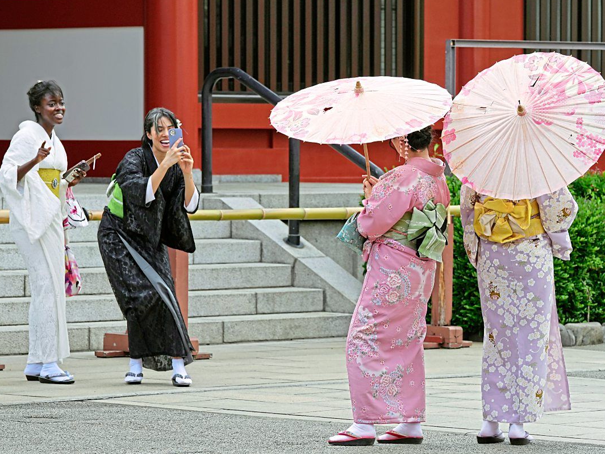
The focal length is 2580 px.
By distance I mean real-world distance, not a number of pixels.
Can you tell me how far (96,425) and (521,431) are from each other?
207cm

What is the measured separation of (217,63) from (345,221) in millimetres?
5570

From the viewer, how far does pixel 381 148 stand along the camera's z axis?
2883cm

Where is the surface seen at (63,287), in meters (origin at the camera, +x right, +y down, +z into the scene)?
(-1.44, 0.37, 15.59)

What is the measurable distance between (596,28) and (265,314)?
11523 millimetres

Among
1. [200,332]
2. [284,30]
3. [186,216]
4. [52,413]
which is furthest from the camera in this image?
[284,30]

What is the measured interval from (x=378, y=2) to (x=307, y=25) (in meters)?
1.11

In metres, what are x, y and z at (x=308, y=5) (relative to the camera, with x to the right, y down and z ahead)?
(0.06, -2.41, 28.07)

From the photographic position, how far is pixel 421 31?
95.5 feet

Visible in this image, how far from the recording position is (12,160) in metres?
15.3

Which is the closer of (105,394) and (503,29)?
(105,394)

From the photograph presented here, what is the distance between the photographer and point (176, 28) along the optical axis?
24.7 metres

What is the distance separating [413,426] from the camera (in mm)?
11468

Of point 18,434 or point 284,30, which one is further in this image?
point 284,30

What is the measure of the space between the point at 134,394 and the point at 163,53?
10940 mm

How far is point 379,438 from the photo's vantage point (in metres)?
11.5

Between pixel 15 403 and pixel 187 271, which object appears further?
pixel 187 271

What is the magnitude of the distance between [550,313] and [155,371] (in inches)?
198

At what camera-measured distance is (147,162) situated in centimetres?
1553

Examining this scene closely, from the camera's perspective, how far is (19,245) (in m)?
15.5

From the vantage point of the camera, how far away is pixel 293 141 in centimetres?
2153

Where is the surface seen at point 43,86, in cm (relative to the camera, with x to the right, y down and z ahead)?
(-157, -85, 1565)

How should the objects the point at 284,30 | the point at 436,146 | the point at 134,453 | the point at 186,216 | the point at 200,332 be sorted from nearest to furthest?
the point at 134,453, the point at 186,216, the point at 200,332, the point at 436,146, the point at 284,30
